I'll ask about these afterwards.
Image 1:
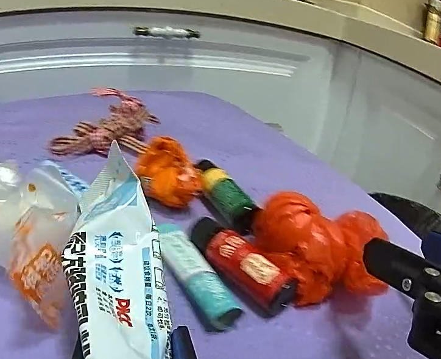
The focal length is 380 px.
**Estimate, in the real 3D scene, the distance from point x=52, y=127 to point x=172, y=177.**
About 186 millimetres, straight-line.

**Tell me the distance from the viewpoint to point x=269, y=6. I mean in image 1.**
The camera is 676 millimetres from point x=269, y=6.

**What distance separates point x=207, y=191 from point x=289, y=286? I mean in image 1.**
Around 104 millimetres, point to point.

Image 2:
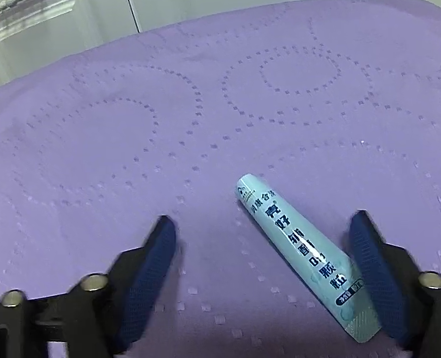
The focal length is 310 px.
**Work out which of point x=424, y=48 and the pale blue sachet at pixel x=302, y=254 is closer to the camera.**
The pale blue sachet at pixel x=302, y=254, I think.

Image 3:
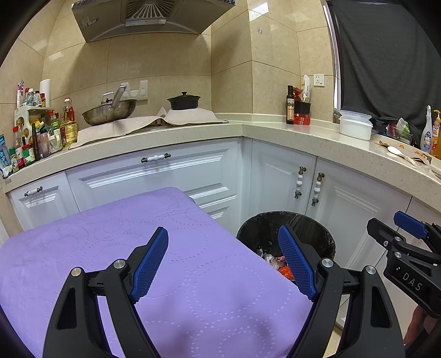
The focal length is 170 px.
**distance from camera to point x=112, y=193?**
Around 575 millimetres.

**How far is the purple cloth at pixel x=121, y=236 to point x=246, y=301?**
About 282 millimetres apart.

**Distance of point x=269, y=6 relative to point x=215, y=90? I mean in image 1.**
They're about 206 millimetres apart.

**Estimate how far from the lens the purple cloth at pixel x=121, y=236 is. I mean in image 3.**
About 309 millimetres.

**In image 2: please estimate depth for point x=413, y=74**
Point x=413, y=74 sits about 181 millimetres away.

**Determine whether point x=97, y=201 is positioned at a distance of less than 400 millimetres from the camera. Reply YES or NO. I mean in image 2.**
YES

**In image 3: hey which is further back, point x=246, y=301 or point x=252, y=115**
It would be point x=252, y=115.

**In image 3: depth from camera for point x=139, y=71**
Its depth is about 851 millimetres.

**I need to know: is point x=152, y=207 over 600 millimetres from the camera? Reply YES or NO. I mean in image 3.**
NO

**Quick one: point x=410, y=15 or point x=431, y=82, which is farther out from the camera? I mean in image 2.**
Point x=410, y=15 is more distant.

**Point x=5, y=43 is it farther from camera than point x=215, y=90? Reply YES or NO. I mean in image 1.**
NO

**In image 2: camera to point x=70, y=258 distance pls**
Depth: 148 millimetres.

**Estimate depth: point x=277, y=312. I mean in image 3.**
Maybe 176 millimetres.

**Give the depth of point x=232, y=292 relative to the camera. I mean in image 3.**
I'd estimate 213 millimetres.

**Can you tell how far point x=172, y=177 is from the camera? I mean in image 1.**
Estimated at 248 millimetres.

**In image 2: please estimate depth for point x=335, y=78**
About 192 millimetres from the camera.

